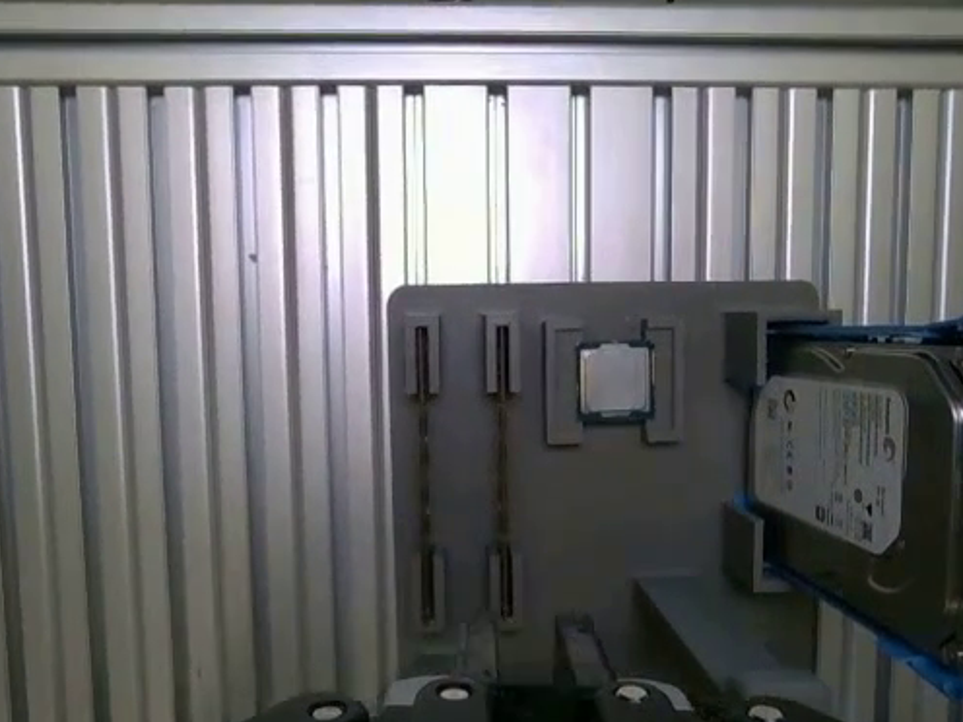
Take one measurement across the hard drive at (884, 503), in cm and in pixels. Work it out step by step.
Actual size ≈ 10.0 cm
Edge pixels: (878, 628), (892, 342)
Size in the image = √((892 − 878)² + (628 − 342)²) = 286 px
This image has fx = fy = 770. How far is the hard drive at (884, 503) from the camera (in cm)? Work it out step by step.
Distance from the camera = focal length × actual size ÷ size in the image = 770 × 10.0 ÷ 286 = 26.9 cm
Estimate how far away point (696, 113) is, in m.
0.364
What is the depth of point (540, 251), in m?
0.366
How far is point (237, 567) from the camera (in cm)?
37.4
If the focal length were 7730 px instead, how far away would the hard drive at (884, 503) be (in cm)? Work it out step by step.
Distance from the camera = focal length × actual size ÷ size in the image = 7730 × 10.0 ÷ 286 = 270.3 cm
